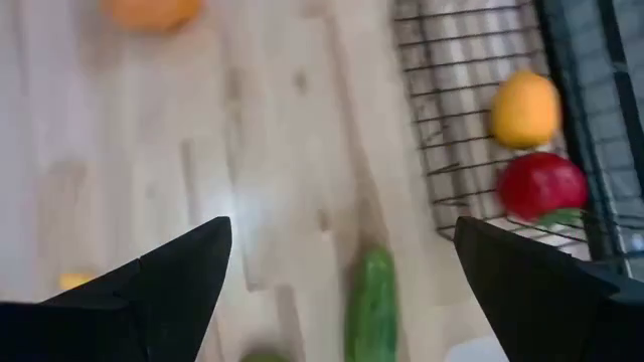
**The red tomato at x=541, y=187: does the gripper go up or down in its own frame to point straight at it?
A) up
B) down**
B

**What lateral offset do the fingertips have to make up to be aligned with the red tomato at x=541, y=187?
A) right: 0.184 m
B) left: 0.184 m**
A

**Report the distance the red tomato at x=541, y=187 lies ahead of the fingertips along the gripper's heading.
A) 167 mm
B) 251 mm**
A

